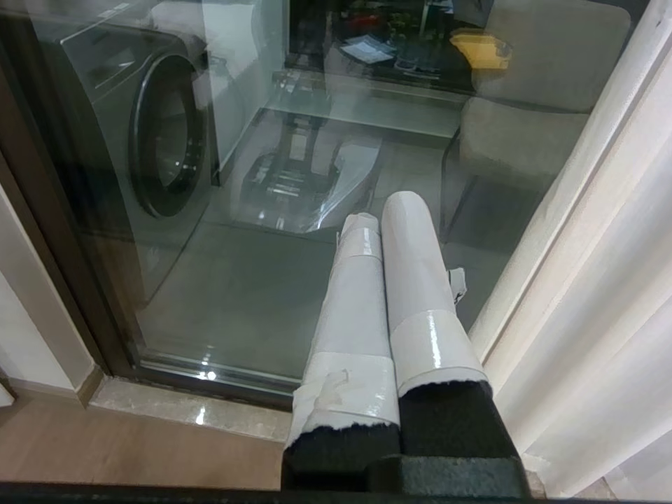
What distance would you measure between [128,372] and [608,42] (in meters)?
1.296

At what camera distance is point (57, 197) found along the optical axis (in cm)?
81.3

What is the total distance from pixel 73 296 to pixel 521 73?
1006 mm

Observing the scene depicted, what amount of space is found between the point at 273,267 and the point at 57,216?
40.6 centimetres

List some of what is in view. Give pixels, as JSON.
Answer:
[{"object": "door", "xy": [125, 211]}]

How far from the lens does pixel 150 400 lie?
1254 mm

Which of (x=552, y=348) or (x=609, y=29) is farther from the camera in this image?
(x=552, y=348)

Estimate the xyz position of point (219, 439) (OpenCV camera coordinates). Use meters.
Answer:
(-0.303, 0.491, 1.184)

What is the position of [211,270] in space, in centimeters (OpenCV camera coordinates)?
(-25.2, 3.8, 92.6)

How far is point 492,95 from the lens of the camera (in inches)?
22.05

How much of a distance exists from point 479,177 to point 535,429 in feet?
1.545

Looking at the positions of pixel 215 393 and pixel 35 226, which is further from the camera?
pixel 215 393

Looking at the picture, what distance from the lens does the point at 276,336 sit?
106.7cm

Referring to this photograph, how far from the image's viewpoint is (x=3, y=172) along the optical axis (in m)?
0.783

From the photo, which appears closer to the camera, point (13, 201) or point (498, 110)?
point (498, 110)

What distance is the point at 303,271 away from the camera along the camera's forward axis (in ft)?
2.883

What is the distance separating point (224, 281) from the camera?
3.104ft

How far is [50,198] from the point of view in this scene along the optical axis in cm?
81.0
